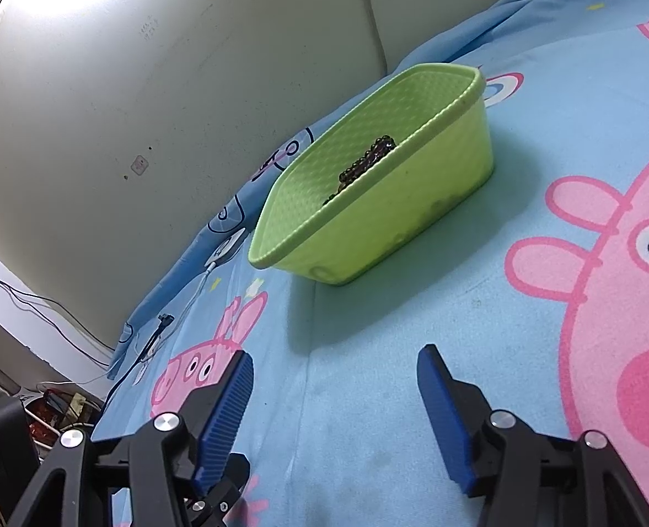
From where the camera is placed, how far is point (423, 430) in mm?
113

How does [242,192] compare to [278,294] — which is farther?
[242,192]

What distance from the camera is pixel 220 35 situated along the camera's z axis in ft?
1.198

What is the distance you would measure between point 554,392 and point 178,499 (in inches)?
4.28

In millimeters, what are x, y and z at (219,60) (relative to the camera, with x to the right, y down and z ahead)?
(-143, -275, 387)

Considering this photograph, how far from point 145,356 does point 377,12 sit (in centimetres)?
64.9

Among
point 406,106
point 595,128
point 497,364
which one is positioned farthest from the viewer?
point 406,106

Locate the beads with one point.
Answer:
[366, 160]

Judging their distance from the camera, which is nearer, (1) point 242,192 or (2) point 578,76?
(2) point 578,76

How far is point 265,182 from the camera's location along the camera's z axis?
0.461m

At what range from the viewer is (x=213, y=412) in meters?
0.082

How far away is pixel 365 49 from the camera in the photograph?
14.85 inches

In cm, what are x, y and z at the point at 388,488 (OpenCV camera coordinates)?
(2.3, 8.3, 10.5)

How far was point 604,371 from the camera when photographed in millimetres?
75

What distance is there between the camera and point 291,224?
272 millimetres

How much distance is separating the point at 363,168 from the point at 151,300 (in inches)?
21.92

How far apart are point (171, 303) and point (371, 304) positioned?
529 mm

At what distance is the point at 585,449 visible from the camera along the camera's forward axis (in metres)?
0.055
